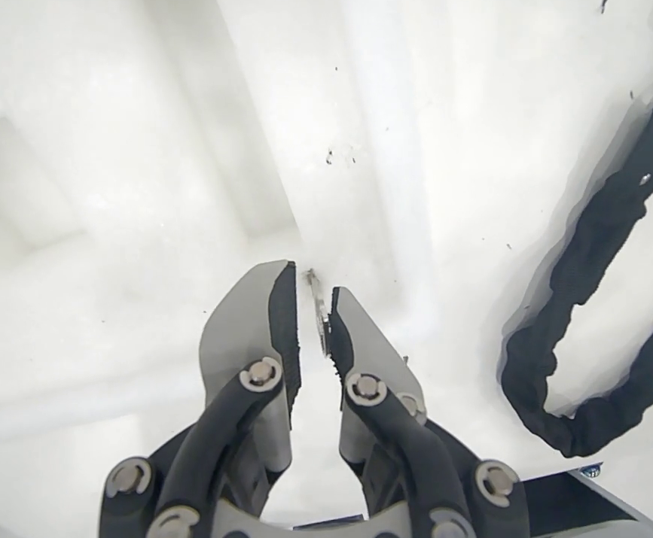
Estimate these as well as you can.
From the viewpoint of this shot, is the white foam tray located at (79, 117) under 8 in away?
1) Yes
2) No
1
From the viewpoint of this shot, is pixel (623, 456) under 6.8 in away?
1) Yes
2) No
2
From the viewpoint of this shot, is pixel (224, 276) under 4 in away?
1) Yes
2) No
2
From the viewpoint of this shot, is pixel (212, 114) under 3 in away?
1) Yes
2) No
2
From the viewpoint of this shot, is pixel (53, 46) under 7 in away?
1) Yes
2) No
1
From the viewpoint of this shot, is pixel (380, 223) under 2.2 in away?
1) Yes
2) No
2
